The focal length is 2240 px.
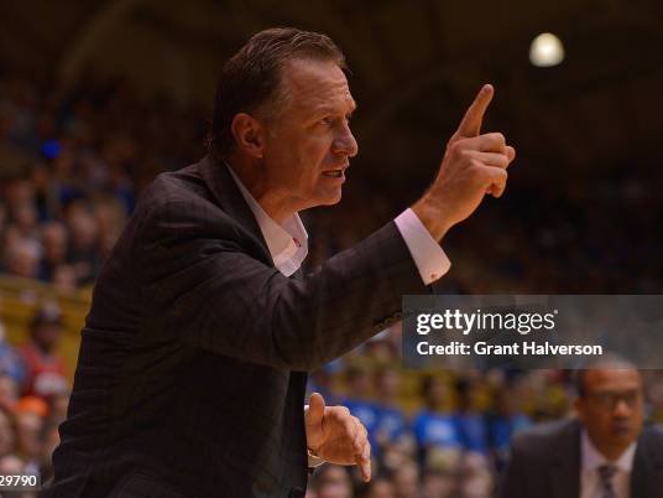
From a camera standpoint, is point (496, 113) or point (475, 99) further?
point (496, 113)

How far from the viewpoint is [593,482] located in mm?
4941

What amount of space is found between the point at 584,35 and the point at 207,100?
15.1 feet

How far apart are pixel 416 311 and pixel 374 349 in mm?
3660

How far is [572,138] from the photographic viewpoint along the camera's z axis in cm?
1920

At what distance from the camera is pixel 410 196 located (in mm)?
6910

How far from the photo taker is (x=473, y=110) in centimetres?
254

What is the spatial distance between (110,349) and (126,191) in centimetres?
1048

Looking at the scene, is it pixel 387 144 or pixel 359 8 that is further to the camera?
pixel 359 8

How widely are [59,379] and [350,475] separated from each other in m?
2.59

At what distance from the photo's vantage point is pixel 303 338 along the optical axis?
237cm

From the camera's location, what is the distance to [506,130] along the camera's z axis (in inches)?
210

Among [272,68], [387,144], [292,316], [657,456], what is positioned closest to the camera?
[292,316]

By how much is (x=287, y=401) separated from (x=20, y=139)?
42.9 ft

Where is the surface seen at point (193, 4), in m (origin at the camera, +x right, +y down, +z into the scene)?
(-1.36, -2.41, 22.08)

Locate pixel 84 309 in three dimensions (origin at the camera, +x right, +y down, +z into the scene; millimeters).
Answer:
(-995, 242, 9040)

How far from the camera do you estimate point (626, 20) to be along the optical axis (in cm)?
1936

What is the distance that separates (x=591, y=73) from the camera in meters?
19.0

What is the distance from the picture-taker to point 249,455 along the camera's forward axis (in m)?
2.63

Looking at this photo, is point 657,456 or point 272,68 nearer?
point 272,68

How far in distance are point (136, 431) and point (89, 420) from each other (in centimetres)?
9

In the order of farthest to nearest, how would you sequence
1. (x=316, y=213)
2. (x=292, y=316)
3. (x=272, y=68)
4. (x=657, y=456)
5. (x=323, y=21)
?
(x=323, y=21)
(x=316, y=213)
(x=657, y=456)
(x=272, y=68)
(x=292, y=316)

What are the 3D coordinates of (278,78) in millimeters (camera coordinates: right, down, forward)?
(-66, -214, 2820)
